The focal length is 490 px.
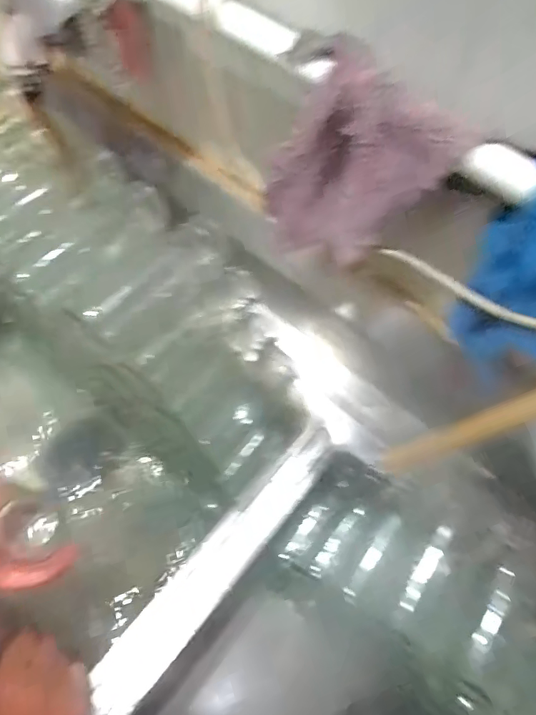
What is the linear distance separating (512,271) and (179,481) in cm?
46.3

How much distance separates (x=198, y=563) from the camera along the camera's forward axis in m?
0.499

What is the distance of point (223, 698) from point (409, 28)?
0.750 meters

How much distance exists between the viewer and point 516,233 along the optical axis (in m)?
0.320

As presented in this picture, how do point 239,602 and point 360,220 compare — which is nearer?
point 360,220

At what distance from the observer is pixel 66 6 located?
0.395 m

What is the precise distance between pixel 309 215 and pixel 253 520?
32.6 cm

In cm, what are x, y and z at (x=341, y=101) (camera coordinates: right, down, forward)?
(5.1, -17.9, 34.1)

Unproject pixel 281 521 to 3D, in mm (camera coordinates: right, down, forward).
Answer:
(15, 182, 540)

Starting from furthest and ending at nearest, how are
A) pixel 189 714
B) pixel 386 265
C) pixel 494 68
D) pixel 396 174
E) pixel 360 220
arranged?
1. pixel 189 714
2. pixel 386 265
3. pixel 360 220
4. pixel 396 174
5. pixel 494 68

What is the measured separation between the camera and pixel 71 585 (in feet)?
1.855

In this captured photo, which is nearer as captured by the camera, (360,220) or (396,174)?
(396,174)

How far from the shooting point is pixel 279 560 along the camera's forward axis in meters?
0.529

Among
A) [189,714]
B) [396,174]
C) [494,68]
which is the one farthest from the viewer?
[189,714]

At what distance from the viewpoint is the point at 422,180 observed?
13.34 inches

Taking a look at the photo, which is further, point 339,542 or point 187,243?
point 339,542

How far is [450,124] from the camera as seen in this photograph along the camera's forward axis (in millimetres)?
311

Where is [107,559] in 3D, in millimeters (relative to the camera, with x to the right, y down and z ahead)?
(-191, 241, 581)

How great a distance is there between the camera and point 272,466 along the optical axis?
55.8 cm

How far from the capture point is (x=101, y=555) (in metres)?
0.583

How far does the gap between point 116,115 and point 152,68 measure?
0.106m

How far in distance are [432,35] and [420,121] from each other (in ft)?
0.358

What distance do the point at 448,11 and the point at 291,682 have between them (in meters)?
0.737
